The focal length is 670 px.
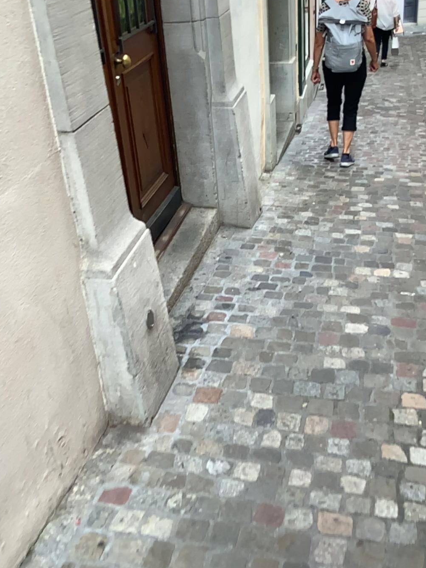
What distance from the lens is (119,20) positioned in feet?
10.9

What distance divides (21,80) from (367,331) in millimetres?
1895

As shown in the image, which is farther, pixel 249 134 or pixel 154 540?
pixel 249 134

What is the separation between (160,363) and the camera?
2559mm

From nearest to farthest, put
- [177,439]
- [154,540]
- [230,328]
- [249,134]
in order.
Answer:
1. [154,540]
2. [177,439]
3. [230,328]
4. [249,134]

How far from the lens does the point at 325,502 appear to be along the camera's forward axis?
82.1 inches

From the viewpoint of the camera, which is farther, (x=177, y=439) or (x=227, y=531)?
(x=177, y=439)

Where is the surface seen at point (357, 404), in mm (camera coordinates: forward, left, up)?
(2538, -544, -453)

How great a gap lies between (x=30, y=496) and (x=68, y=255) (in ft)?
2.38

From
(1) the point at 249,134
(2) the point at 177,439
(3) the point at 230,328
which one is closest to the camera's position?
(2) the point at 177,439

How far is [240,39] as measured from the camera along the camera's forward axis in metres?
4.36

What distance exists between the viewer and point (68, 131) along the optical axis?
2.02 meters

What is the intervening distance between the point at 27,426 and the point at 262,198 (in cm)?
311

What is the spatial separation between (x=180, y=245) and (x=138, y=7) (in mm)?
1271

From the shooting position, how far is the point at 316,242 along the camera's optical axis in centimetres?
398

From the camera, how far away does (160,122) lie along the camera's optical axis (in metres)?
3.75

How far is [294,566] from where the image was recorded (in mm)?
1871

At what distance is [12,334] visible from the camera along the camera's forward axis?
1799mm

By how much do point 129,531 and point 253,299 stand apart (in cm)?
155

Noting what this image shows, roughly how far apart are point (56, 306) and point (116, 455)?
597 millimetres

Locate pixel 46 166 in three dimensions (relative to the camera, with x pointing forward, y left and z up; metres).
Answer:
(1.97, 0.49, 0.35)

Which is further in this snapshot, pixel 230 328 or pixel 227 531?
pixel 230 328

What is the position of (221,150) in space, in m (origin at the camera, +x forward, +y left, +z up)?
(4.02, -0.05, 0.80)
